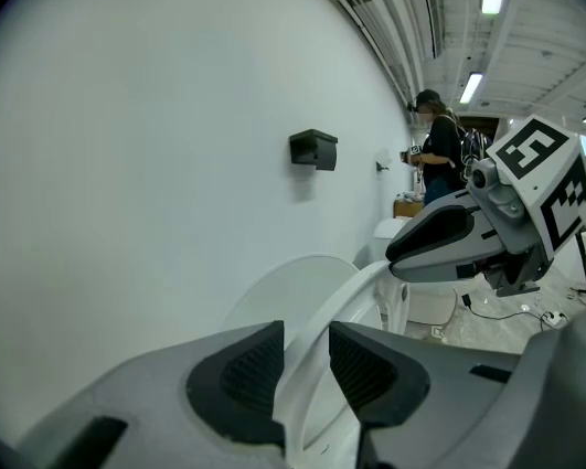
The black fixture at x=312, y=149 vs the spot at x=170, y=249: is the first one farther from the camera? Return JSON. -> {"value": true}
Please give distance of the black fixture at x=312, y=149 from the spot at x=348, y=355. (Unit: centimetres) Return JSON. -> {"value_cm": 56}
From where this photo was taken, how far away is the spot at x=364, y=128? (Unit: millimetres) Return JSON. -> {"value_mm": 1049}
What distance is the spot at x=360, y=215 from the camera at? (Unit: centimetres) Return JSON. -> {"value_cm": 110}
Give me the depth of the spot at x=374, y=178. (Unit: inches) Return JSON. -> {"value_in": 51}
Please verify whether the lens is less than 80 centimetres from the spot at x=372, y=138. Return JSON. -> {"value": false}
